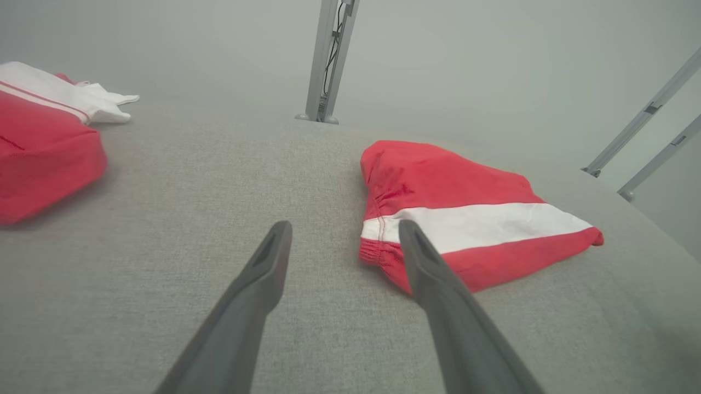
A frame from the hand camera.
Operator: Is the point at (481, 27) set back farther from the camera than the garment at (454, 191)?
Robot: yep
Operator: Can you tell if the point at (457, 299) is closer to the camera than the point at (499, 261)?
Robot: yep
Operator: If I'm looking through this camera, how far away is the point at (229, 57)?
Robot: 545 millimetres
Operator: what depth is the point at (309, 320) at
Robot: 172 millimetres
Operator: Along the viewing direction, how far away is the point at (78, 166)?
Robot: 180 millimetres
Operator: What's the distance to the point at (517, 220) from the camera position?
Robot: 249 millimetres
Operator: What distance is there between the point at (309, 320) and the garment at (454, 191)?
Robot: 158 millimetres
